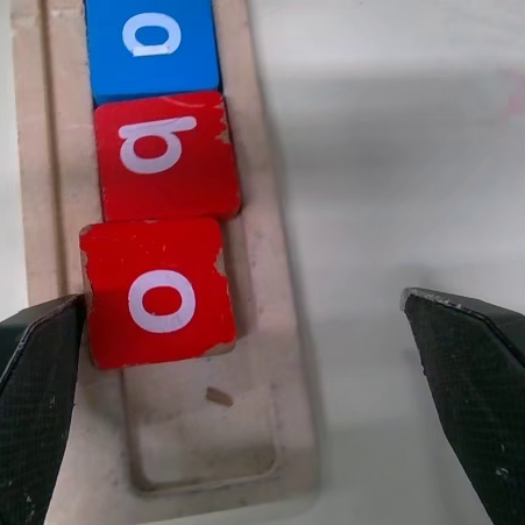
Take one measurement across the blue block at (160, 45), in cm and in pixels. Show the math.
Real size ≈ 3.2 cm
Opposite edges: (88, 52), (214, 41)
Apparent size = √((214 − 88)² + (52 − 41)²) = 126 px
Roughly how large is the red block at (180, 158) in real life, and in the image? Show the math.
Real size ≈ 3.2 cm
Opposite edges: (99, 166), (233, 153)
Apparent size = √((233 − 99)² + (166 − 153)²) = 135 px
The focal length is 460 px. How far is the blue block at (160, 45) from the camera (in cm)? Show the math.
Depth = focal length × real size ÷ apparent size = 460 × 3.2 ÷ 126 = 11.7 cm
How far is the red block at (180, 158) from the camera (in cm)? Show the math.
Depth = focal length × real size ÷ apparent size = 460 × 3.2 ÷ 135 = 10.9 cm
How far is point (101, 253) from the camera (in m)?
0.101
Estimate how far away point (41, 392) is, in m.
0.074
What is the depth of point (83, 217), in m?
0.112
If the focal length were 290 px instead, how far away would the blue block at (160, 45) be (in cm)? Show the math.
Depth = focal length × real size ÷ apparent size = 290 × 3.2 ÷ 126 = 7.4 cm
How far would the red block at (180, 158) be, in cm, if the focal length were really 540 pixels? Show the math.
Depth = focal length × real size ÷ apparent size = 540 × 3.2 ÷ 135 = 12.8 cm
